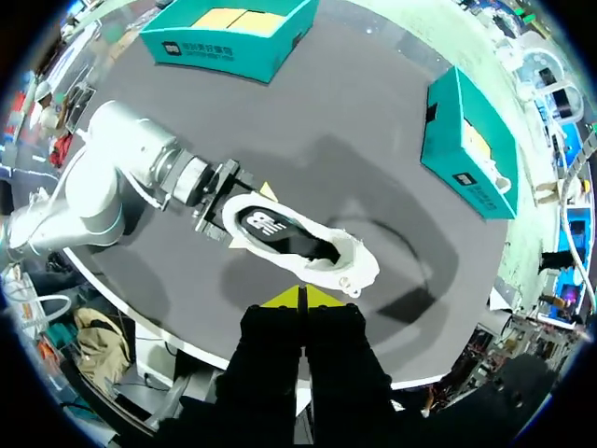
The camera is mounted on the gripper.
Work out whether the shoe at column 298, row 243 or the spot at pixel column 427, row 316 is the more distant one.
The spot at pixel column 427, row 316.
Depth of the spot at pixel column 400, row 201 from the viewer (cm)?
40.3cm.
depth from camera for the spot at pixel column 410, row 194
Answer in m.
0.407m.
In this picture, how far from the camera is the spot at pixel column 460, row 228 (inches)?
17.2in.
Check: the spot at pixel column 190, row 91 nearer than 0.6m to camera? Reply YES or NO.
YES.
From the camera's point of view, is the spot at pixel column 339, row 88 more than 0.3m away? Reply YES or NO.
YES.
